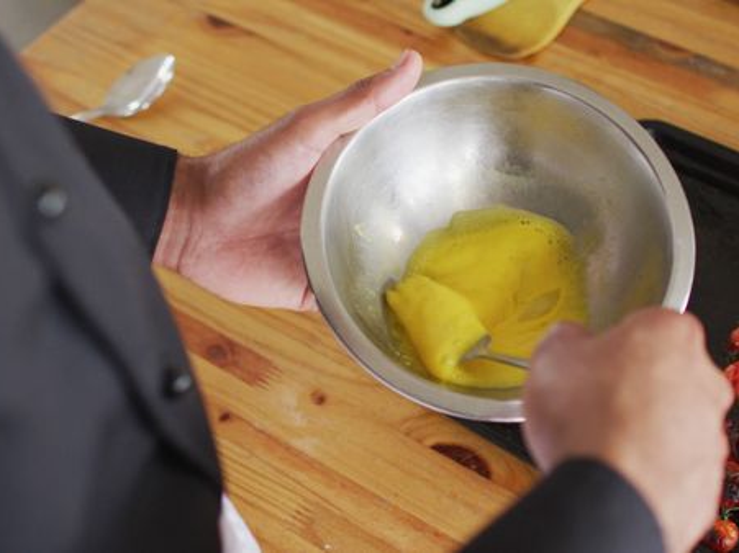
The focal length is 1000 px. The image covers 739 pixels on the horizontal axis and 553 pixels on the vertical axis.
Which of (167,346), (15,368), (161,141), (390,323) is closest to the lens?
(15,368)

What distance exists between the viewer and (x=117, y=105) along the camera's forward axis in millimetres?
975

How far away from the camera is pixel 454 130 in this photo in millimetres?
751

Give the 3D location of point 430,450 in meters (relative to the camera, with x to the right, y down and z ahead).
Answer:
(0.05, 0.14, 0.78)

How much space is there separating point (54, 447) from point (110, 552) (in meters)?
0.08

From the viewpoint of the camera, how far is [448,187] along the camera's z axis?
77 centimetres

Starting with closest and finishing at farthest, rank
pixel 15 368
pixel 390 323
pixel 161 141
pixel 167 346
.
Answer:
pixel 15 368, pixel 167 346, pixel 390 323, pixel 161 141

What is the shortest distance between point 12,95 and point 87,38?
0.68m

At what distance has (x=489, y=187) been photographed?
77cm

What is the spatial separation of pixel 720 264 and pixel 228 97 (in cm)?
50

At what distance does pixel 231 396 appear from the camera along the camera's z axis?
0.82m

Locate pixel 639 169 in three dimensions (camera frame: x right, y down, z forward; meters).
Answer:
(0.19, -0.07, 0.68)

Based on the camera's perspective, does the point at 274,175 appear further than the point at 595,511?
Yes

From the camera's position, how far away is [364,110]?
2.36 feet

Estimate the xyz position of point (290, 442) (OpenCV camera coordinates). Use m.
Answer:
(-0.06, 0.13, 0.79)

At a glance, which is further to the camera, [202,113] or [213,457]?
[202,113]

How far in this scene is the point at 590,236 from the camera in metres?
0.73

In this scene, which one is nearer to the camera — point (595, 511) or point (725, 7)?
point (595, 511)

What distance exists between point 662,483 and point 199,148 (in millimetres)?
640

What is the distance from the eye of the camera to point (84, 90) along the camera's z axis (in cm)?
102

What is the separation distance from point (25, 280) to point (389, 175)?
0.38 meters

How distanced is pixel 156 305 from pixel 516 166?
0.36 meters

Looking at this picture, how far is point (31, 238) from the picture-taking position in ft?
1.36
